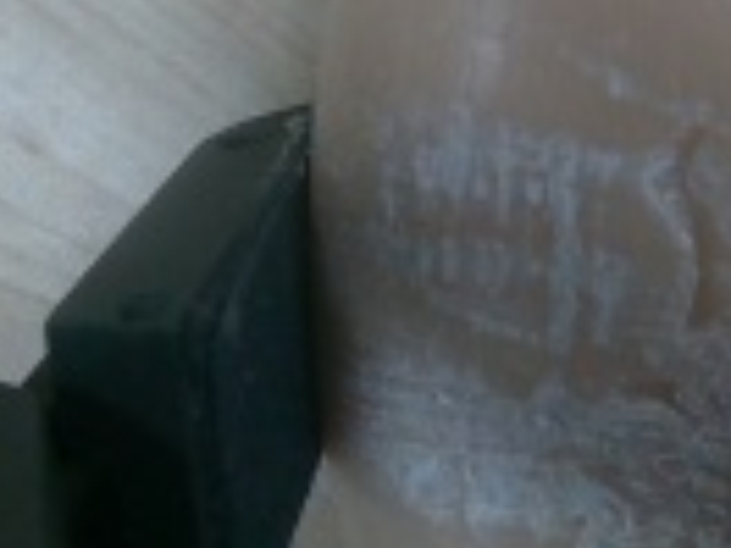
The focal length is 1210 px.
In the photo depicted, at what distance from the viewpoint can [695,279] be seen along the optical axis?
6.6cm

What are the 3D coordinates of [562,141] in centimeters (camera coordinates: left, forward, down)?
(-1.1, 6.5, -0.7)

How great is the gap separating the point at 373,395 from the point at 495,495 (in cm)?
1.0

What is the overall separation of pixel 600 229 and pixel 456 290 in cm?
1.0

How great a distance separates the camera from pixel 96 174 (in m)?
0.109

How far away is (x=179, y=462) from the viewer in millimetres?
70

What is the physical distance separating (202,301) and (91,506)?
14 mm

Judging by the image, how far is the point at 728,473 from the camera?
71 mm

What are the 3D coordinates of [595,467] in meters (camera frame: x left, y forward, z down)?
(-0.014, 0.073, 0.012)

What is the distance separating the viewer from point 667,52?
61 mm

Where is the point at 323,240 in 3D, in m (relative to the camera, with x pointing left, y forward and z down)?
(0.002, 0.080, -0.002)

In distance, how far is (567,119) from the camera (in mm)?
64

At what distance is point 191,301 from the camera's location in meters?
0.069

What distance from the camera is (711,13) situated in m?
0.060

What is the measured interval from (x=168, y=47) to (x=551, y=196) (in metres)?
0.047

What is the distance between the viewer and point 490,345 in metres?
0.072
